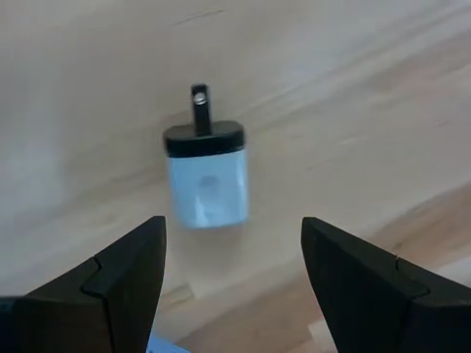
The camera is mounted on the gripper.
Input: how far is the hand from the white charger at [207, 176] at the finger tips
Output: 22 mm in a straight line.
